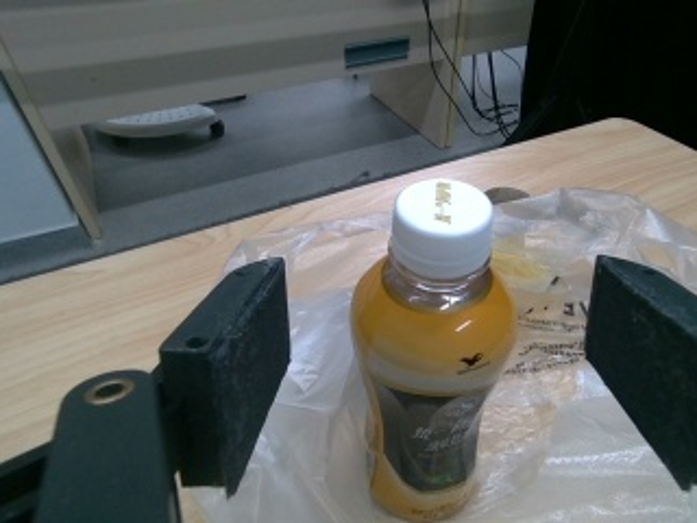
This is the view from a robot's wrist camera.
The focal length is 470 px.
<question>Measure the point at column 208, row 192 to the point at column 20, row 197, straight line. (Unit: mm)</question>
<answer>It comes to 481 mm.</answer>
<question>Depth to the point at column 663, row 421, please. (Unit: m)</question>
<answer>Roughly 0.075 m from the viewpoint.</answer>
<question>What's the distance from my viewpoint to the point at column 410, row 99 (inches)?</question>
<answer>About 70.3 in from the camera.</answer>
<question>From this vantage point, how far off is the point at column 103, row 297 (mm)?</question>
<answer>It's 355 mm away.</answer>
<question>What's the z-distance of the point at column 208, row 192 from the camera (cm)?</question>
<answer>Around 155.1 cm.</answer>
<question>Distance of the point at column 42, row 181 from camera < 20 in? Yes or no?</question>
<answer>No.</answer>
